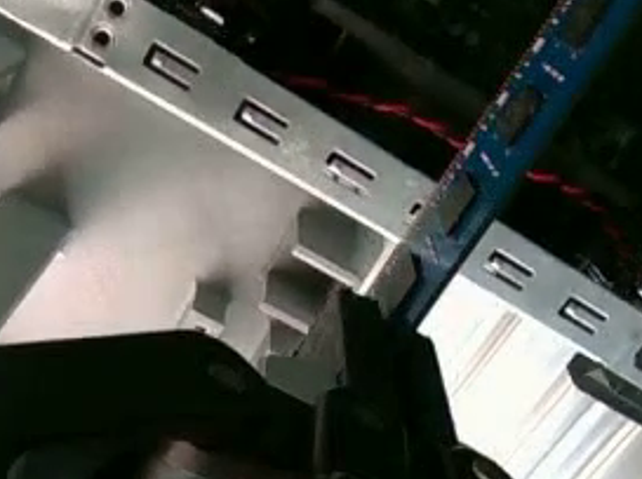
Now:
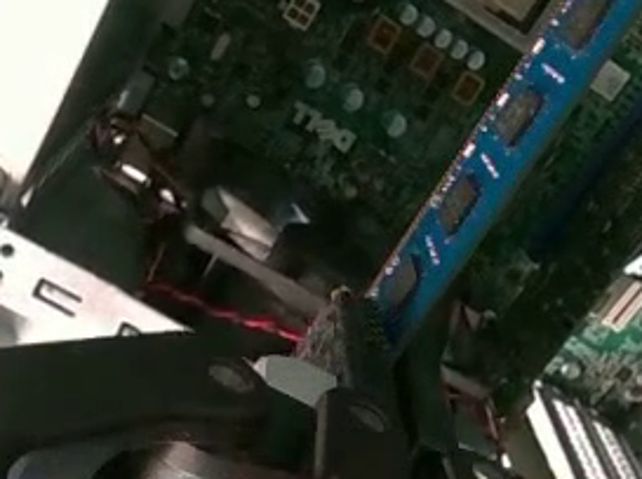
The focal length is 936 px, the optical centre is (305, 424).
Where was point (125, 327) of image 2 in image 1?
[244, 108]
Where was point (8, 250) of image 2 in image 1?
[117, 7]
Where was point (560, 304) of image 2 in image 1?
out of view
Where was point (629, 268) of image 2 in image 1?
out of view
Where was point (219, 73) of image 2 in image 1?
out of view
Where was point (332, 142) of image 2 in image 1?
out of view
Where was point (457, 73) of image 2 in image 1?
out of view
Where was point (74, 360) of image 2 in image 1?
on the gripper
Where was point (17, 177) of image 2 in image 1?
out of view
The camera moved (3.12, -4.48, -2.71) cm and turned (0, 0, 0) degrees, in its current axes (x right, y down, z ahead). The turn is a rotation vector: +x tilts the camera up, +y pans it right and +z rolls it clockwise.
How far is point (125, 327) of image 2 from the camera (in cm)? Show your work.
Same point in image 1: (244, 108)
Lens distortion: small
Corrected for the turn = (244, 108) rotated by (0, 0, 0) degrees = (244, 108)
Parallax in y = 108 - 327 = -219 px
Pixels from centre = 108 - 424 = -316 px
Depth = (focal length × move down - pixels from centre × move ahead) / parallax = (936 × (-4.48) - (-316) × (-2.71)) / (-219) = (-4193.28 - 856.36) / (-219) = -5049.64 / (-219) = 23.1 cm
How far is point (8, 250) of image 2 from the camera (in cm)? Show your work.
Same point in image 1: (117, 7)
Lens distortion: small
Corrected for the turn = (117, 7) rotated by (0, 0, 0) degrees = (117, 7)
Parallax in y = 7 - 250 = -243 px
Pixels from centre = 7 - 424 = -417 px
Depth = (focal length × move down - pixels from centre × move ahead) / parallax = (936 × (-4.48) - (-417) × (-2.71)) / (-243) = (-4193.28 - 1130.07) / (-243) = -5323.35 / (-243) = 21.9 cm
